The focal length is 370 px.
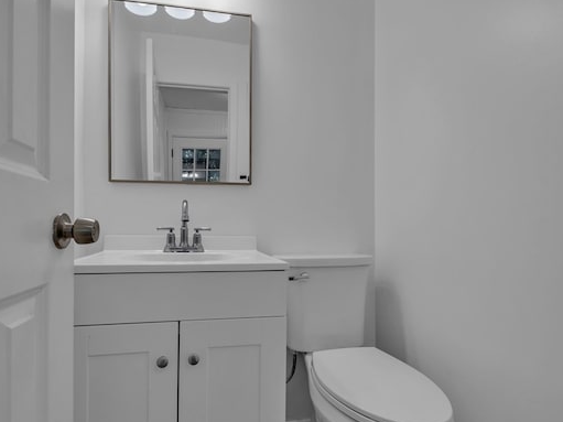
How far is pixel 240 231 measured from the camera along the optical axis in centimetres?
152

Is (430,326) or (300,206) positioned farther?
(300,206)

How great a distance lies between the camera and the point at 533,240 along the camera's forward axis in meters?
0.99

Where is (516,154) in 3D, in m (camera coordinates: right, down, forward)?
(0.65, -0.16, 1.04)

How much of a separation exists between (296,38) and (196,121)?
582 millimetres

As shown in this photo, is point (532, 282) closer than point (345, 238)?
Yes

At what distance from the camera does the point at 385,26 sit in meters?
1.66

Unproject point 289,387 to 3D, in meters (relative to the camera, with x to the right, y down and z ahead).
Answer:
(0.03, 0.74, 1.54)

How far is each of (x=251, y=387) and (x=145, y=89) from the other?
3.79 feet

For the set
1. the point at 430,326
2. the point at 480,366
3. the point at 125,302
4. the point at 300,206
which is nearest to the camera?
the point at 125,302

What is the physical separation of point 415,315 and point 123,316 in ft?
3.48

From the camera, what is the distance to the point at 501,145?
108 cm

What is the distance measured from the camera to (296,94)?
1.61 m

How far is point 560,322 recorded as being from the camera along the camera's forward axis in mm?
920

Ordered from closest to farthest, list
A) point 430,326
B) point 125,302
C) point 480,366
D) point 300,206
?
1. point 125,302
2. point 480,366
3. point 430,326
4. point 300,206

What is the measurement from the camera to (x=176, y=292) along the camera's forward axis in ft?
3.19

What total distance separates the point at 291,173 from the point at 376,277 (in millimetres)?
614

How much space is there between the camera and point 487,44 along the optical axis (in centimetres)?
114

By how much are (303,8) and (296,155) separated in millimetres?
652

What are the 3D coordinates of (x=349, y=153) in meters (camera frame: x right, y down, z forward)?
(0.31, -0.26, 1.67)

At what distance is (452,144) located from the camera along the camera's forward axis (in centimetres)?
126

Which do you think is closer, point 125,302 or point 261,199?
point 125,302

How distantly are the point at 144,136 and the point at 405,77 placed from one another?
108cm
